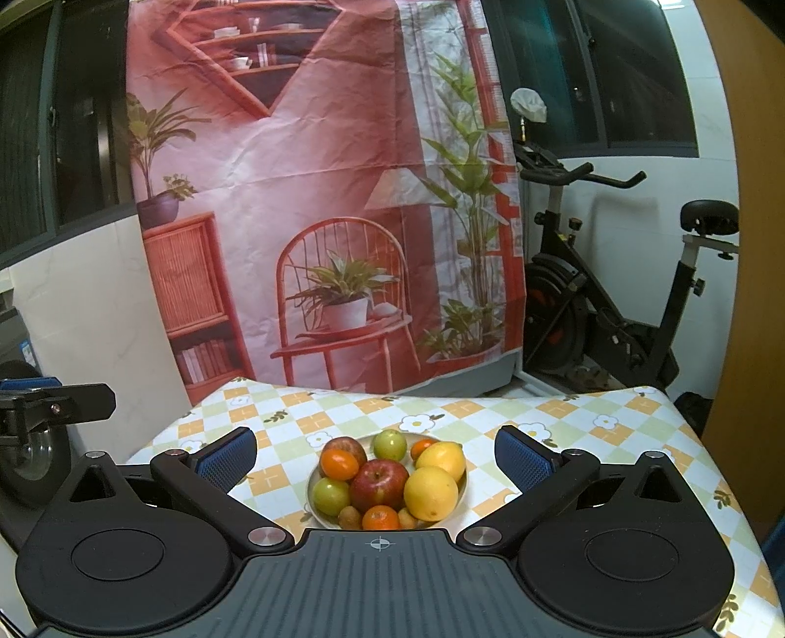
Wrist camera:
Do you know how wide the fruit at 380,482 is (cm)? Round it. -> 6 cm
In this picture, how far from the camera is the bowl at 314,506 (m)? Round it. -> 0.39 m
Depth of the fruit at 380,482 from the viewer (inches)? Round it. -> 14 in
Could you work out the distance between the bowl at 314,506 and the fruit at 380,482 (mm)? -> 89 mm
